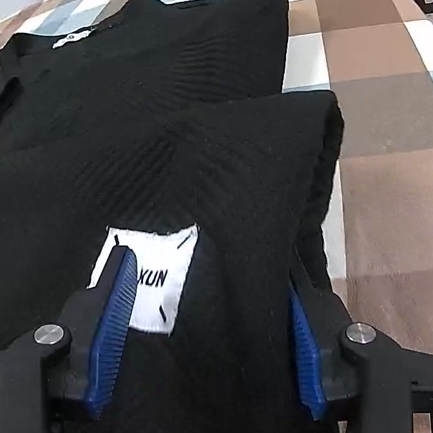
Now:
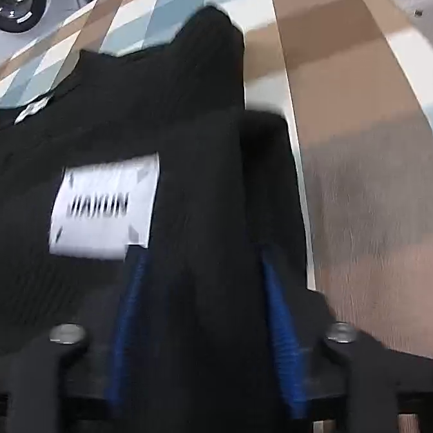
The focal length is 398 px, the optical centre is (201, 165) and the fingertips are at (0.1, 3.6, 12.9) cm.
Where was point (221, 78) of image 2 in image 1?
[271, 25]
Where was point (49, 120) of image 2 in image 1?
[91, 47]
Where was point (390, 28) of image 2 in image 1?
[409, 18]
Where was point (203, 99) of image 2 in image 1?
[256, 37]
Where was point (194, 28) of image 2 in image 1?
out of view
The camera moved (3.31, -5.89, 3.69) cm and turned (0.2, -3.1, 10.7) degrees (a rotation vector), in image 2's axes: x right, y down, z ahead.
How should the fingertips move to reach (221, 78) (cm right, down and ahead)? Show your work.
Match in image 1: (271, 25)
Lens distortion: too large to triangulate
Depth ≈ 23.5 cm
Right of the camera = (x − centre x) × depth ÷ focal length = (221 − 201) × 23.5 ÷ 398 = 1.2 cm
Down from the camera = (y − centre y) × depth ÷ focal length = (78 − 165) × 23.5 ÷ 398 = -5.1 cm
From the fingertips = (right, down, depth) − fingertips = (1.2, -5.1, 23.5) − (0.1, 3.6, 12.9) = (1.1, -8.7, 10.6) cm
Between the fingers? no
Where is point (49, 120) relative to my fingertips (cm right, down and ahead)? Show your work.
Match in image 1: (91, 47)
Lens distortion: too large to triangulate
Depth ≈ 34.4 cm
Right of the camera ≈ -13.8 cm
Down from the camera ≈ -4.1 cm
From the fingertips = (right, down, depth) − fingertips = (-13.8, -4.1, 34.4) − (0.1, 3.6, 12.9) = (-13.9, -7.7, 21.5) cm
Between the fingers? no
